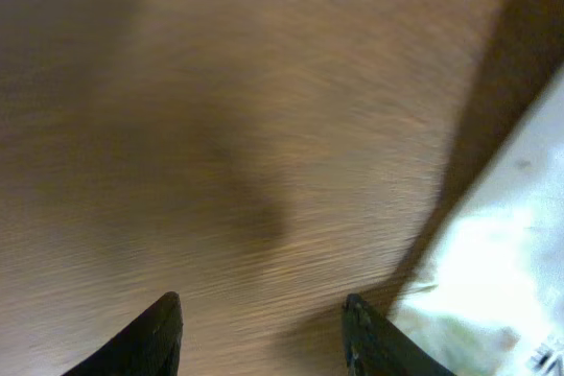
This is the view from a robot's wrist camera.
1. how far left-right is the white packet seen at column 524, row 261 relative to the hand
96 mm to the right
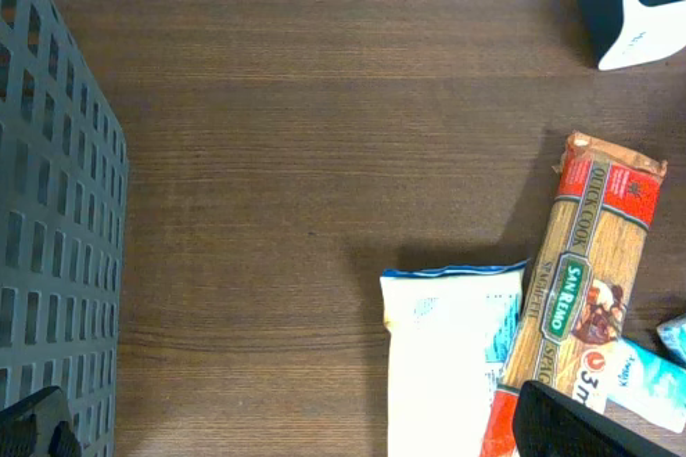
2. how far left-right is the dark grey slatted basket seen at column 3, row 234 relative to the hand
126 mm to the left
